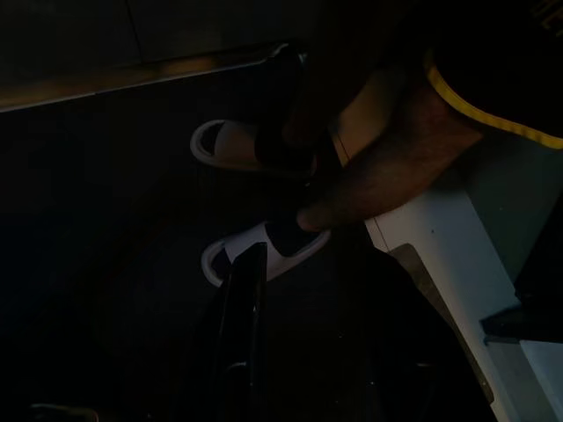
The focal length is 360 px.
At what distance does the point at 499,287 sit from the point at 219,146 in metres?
0.735

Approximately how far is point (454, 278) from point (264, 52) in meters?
0.703

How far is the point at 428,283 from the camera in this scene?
0.815 m

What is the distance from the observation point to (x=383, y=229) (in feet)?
2.689

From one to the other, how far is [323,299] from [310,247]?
0.121 m

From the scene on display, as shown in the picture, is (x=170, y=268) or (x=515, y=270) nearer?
(x=170, y=268)

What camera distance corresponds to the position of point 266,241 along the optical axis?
2.177 ft

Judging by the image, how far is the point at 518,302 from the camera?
2.800 ft

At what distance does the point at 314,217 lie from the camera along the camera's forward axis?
58.6 centimetres

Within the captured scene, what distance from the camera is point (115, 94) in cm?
76.6

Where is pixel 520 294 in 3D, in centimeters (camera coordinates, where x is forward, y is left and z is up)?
(85.3, -56.4, -21.6)

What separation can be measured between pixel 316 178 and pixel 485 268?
0.468 meters

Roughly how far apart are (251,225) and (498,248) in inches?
23.97

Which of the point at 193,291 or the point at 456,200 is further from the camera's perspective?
the point at 456,200

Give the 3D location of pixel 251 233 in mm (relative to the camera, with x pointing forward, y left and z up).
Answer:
(675, 62, -55)

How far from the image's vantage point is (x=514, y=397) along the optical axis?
30.26 inches

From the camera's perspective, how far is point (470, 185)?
0.896 m

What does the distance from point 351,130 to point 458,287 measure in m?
0.446

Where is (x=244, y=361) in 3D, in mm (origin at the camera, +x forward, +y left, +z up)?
(69, 8, -30)

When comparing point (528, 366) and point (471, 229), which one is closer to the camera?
point (528, 366)

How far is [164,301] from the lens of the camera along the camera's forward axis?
2.248 feet
